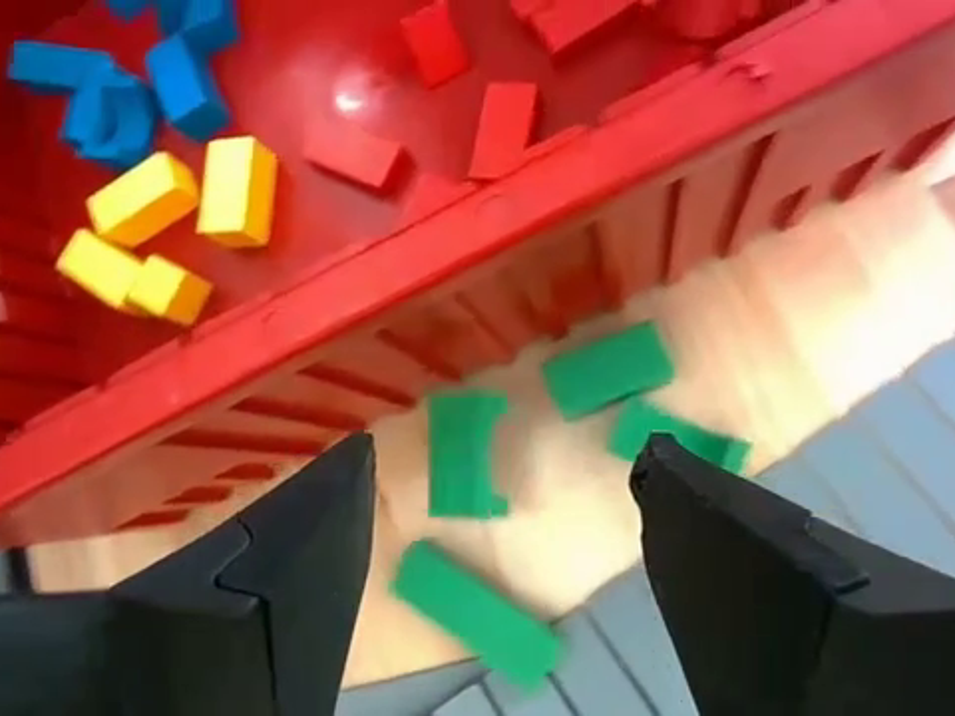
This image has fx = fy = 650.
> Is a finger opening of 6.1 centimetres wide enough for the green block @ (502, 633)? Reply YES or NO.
YES.
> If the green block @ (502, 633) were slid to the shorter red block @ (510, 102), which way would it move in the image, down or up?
Up.
